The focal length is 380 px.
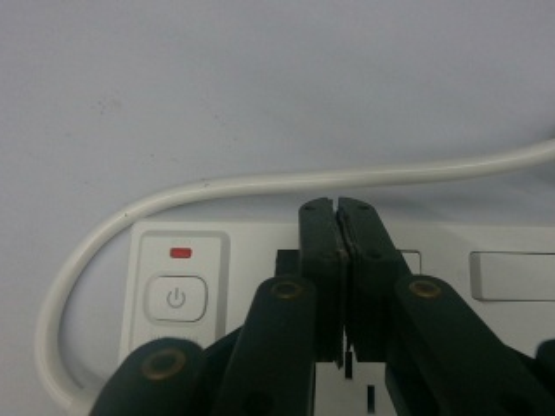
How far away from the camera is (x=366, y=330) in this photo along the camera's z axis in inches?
2.82

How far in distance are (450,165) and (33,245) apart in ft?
0.507

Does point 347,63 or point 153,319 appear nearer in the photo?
point 153,319

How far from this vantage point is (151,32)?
6.44 inches

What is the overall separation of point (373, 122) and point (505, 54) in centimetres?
5.7

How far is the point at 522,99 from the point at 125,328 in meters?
0.156

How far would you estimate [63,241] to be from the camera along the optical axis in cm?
15.0

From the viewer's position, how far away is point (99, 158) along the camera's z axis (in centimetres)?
15.5

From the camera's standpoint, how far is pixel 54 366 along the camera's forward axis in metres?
0.133

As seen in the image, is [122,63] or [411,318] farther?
[122,63]

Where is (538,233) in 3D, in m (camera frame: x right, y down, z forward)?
(0.073, 0.007, 0.100)

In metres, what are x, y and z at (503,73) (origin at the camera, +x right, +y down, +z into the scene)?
(0.085, -0.051, 0.136)

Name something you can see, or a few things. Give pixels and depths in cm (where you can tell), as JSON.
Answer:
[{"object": "cable", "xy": [325, 182]}, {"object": "rounded power button", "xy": [176, 299], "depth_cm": 11.1}, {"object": "small red light", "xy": [181, 253], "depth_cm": 11.3}]

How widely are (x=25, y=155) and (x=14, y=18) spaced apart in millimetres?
67

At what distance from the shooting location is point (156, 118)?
15.5 centimetres

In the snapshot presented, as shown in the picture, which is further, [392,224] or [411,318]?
[392,224]

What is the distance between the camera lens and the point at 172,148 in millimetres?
151

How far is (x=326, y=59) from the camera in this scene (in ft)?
0.487
